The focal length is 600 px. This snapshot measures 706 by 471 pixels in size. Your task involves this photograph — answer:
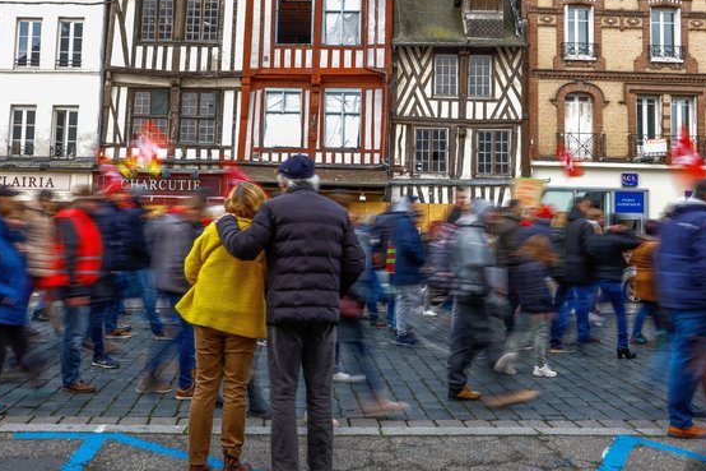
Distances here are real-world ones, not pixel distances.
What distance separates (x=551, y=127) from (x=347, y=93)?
22.2 ft

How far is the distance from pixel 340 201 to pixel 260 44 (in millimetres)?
14597

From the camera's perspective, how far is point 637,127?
66.1ft

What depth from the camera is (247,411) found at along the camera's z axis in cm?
469

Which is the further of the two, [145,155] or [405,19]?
[405,19]

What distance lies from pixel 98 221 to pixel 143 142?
9.32 meters

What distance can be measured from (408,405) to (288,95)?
49.5 ft

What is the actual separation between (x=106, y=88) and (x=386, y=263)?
46.2 ft

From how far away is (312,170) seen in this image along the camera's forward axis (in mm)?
3462

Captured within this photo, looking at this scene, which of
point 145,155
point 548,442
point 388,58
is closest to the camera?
point 548,442

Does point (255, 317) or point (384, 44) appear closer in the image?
point (255, 317)

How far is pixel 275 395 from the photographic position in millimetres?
3268

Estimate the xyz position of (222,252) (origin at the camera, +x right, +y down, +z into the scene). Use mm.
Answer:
(-753, 96, 3440)

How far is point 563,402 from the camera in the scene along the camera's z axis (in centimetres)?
510

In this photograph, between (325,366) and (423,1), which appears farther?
(423,1)

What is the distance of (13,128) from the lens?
62.2ft

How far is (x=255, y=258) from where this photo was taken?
3.29 metres

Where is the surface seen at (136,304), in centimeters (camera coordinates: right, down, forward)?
(-410, 130, 1125)

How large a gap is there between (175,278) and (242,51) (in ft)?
49.6

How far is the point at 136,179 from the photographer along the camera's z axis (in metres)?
18.4

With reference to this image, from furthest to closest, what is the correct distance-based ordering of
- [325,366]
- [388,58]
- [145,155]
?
[388,58] > [145,155] > [325,366]

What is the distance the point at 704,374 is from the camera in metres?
3.43

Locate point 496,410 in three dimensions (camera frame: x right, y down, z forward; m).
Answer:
(1.15, 1.40, 4.85)
